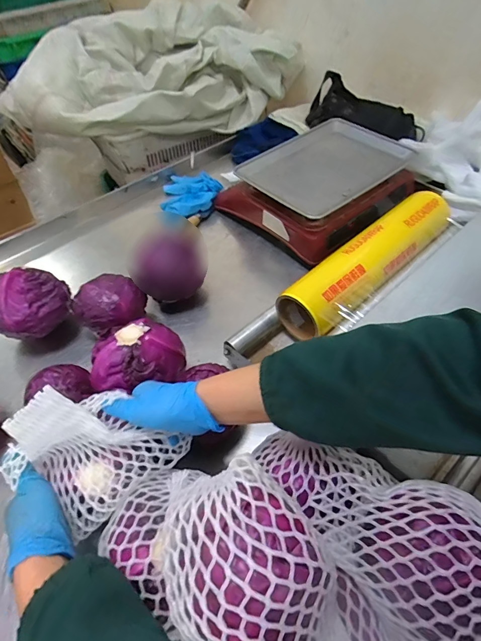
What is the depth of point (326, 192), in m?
0.779
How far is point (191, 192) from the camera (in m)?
0.877
